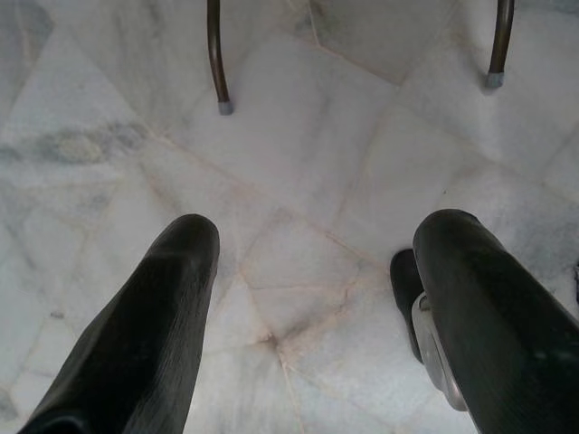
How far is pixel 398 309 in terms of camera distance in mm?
597

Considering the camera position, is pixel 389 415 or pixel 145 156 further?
pixel 145 156

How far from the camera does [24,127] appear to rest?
2.471ft

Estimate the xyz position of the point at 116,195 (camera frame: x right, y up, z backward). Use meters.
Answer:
(-0.329, 0.040, -0.701)

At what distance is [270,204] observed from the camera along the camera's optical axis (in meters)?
0.642

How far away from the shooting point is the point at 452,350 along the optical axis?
8.4 centimetres

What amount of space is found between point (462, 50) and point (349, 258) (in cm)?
38.2

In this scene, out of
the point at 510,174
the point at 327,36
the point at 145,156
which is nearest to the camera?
the point at 510,174

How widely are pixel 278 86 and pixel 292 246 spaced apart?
278 mm

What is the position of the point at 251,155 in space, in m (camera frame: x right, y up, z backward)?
(-0.070, 0.108, -0.651)

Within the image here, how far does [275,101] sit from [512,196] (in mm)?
414

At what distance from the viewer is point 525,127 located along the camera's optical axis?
57.9cm

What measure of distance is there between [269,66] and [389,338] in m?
0.502

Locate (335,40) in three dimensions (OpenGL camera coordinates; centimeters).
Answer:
(7.5, 30.0, -63.1)

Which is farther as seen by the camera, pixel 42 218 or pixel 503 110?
pixel 42 218

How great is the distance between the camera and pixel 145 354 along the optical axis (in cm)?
5.8

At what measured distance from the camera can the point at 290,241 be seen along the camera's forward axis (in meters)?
0.634

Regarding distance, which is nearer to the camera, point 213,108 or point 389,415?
point 389,415

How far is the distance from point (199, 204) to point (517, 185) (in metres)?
0.525

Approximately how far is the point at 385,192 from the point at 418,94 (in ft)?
0.551

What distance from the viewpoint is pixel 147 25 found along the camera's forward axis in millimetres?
698

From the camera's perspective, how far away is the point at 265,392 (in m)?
0.634

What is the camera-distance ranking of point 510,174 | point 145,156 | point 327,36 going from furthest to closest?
point 145,156
point 327,36
point 510,174
